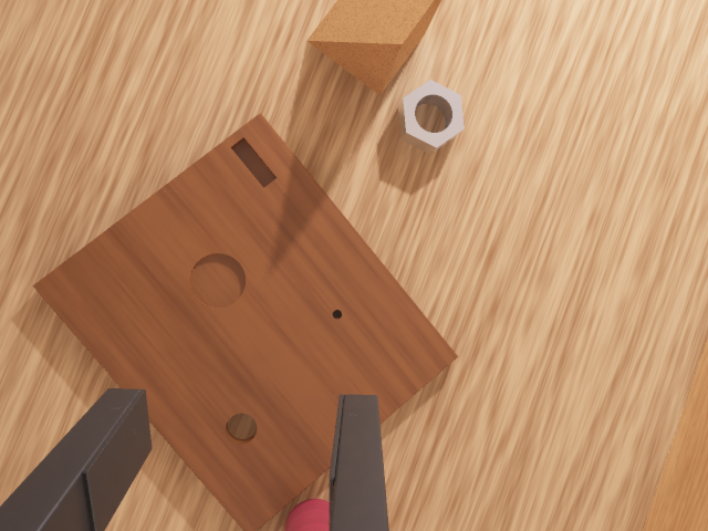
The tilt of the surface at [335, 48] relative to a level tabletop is 90°.
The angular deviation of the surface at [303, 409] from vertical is 90°.
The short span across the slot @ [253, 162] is 1 cm.
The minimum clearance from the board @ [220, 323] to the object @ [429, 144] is 6 cm.
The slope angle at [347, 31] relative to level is 56°.
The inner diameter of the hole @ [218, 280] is 3 cm.
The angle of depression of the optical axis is 85°.
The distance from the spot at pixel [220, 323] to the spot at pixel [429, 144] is 17 cm.
